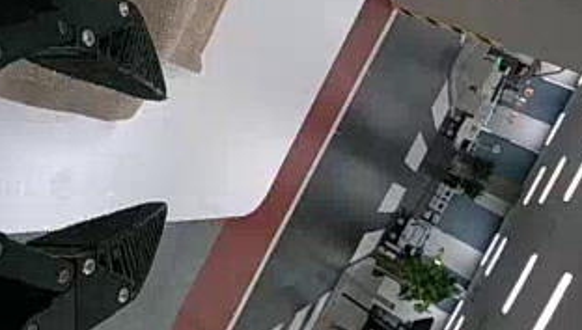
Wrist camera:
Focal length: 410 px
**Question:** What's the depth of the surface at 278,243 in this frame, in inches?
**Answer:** About 131.6 in

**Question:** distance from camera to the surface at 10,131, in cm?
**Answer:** About 24.6 cm

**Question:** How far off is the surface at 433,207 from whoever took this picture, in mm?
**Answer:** About 13300 mm

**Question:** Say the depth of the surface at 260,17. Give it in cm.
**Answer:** About 38.3 cm

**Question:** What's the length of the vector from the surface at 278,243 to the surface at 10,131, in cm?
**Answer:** About 316.6 cm

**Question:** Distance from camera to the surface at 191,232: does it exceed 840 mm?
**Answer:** Yes

